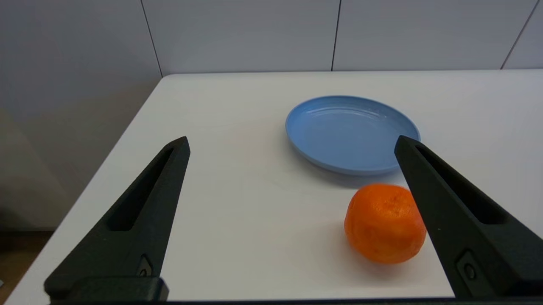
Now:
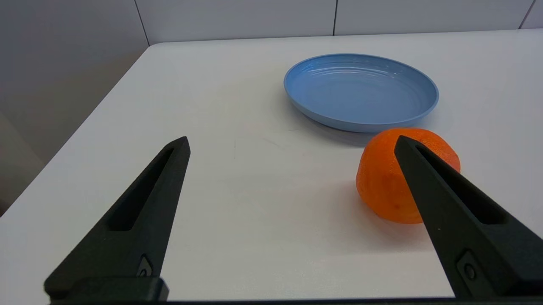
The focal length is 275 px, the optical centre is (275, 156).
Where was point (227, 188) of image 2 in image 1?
[235, 226]
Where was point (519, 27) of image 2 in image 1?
[501, 67]
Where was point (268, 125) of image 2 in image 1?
[271, 165]
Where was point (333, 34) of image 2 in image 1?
[331, 69]
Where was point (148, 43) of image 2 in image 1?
[161, 74]
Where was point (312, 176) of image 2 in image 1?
[308, 216]
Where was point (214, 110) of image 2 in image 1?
[223, 148]
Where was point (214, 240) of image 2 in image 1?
[224, 274]
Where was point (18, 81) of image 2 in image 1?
[40, 105]
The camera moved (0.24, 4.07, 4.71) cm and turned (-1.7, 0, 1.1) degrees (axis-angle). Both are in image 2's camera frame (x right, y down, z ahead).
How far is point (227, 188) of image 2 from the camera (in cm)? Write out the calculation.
Same point in image 1: (235, 226)
Lens distortion: small
Without the rotation = (235, 226) rotated by (1.7, 0, -1.1) degrees = (237, 218)
Parallax in y = 218 − 188 = 30 px
Pixels from centre = 218 − 156 = 62 px
Depth = (focal length × move down − pixels from centre × move ahead) / parallax = (275 × 4.07 − 62 × 4.71) / 30 = (1119.25 − 292.02) / 30 = 827.23 / 30 = 27.6 cm
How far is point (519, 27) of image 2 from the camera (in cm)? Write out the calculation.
Same point in image 1: (501, 67)
Lens distortion: small
Without the rotation = (501, 67) rotated by (1.7, 0, -1.1) degrees = (501, 54)
Parallax in y = 54 − 27 = 27 px
Pixels from centre = 54 − 156 = -102 px
Depth = (focal length × move down − pixels from centre × move ahead) / parallax = (275 × 4.07 − (-102) × 4.71) / 27 = (1119.25 − (-480.42)) / 27 = 1599.67 / 27 = 59.2 cm
